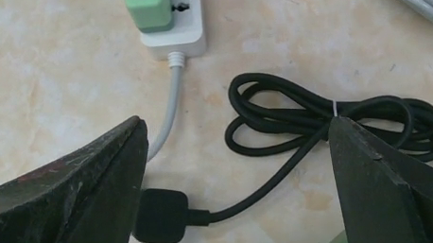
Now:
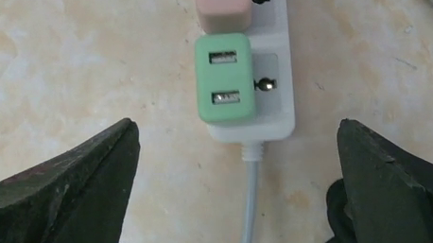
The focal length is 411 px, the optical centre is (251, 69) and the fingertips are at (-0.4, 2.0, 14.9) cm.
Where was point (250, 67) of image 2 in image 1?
out of view
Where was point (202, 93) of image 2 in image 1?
out of view
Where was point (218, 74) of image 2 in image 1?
out of view
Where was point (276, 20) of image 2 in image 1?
out of view
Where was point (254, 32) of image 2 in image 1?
out of view
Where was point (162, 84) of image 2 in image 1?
[112, 23]
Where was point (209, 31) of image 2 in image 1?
out of view
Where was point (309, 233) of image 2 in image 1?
[223, 123]
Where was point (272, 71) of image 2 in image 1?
out of view
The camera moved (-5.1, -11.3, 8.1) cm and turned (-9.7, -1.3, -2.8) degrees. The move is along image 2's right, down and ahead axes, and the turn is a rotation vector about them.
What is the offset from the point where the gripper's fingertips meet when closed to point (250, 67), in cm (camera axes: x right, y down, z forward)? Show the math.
Same point in image 1: out of view, so can't triangulate
Estimated depth ≈ 18.3 cm
Right of the camera = (x - centre x) * depth / focal length = (250 - 251) * 18.3 / 411 = 0.0 cm
Down from the camera = (y - centre y) * depth / focal length = (67 - 69) * 18.3 / 411 = -0.1 cm
From the fingertips = (right, down, depth) - fingertips = (0.0, -0.1, 18.3) - (-0.4, 2.0, 14.9) = (0.4, -2.1, 3.4) cm
Would closing now pinch that exact spot? no
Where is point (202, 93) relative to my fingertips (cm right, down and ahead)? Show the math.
Same point in image 1: out of view, so can't triangulate
Estimated depth ≈ 18.1 cm
Right of the camera = (x - centre x) * depth / focal length = (202 - 251) * 18.1 / 411 = -2.2 cm
Down from the camera = (y - centre y) * depth / focal length = (93 - 69) * 18.1 / 411 = 1.1 cm
From the fingertips = (right, down, depth) - fingertips = (-2.2, 1.1, 18.1) - (-0.4, 2.0, 14.9) = (-1.8, -0.9, 3.2) cm
Would closing now pinch that exact spot? no
